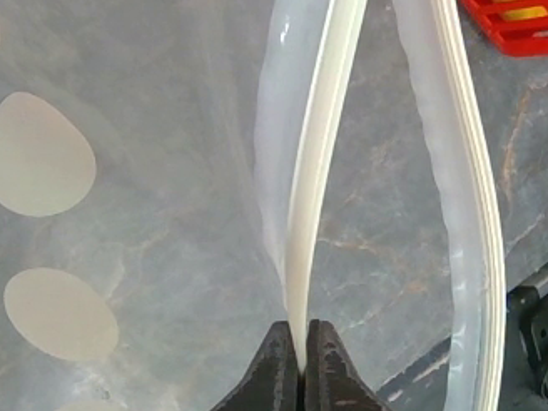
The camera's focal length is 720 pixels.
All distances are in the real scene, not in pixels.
The distance of the spot at pixel x=238, y=156 from the spot at pixel x=527, y=298 is about 23 cm.
The spot at pixel x=238, y=156 sits 35 cm from the camera.
The estimated depth of the spot at pixel x=513, y=55 from the camera is 45 cm.
The spot at pixel x=385, y=253 and the spot at pixel x=535, y=366 are 15 cm apart.
Looking through the camera, the spot at pixel x=385, y=253 is about 40 cm away.
